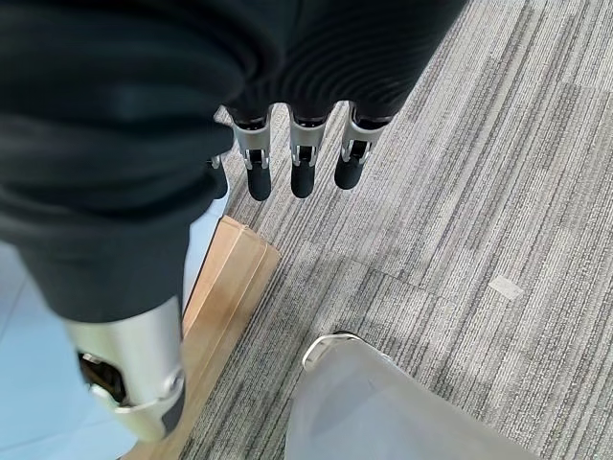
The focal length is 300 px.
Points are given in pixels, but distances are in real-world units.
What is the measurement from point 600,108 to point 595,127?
0.038 metres

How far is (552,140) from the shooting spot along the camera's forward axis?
1.723 ft

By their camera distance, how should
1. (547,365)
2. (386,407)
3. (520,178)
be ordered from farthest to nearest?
(520,178) > (547,365) > (386,407)

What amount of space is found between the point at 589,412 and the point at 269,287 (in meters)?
0.532

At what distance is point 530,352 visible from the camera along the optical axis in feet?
1.522

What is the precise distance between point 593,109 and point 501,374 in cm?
48.0

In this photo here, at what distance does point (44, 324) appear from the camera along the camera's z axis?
0.679 feet

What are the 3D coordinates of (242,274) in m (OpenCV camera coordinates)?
(-0.081, 0.051, 0.506)

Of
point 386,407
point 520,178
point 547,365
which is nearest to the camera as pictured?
point 386,407

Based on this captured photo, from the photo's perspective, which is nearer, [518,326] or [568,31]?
[518,326]

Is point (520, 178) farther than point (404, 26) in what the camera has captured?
Yes

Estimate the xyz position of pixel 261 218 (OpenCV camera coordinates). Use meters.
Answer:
(-0.064, -0.058, 0.659)

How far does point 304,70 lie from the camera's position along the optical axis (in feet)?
0.248

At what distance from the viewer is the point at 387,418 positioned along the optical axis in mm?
182

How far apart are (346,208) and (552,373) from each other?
0.416 meters

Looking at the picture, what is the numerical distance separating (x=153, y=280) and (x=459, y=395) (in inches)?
21.91

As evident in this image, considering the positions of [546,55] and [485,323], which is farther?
[546,55]

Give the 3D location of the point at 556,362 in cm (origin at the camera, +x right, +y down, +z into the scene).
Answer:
(39.9, 17.8, 45.2)

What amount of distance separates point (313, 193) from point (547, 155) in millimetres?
414

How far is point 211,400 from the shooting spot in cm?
58.7

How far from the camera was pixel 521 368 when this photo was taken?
462 millimetres

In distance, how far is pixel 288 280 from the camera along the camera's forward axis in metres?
0.601

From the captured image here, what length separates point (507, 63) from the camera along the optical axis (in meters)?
0.582
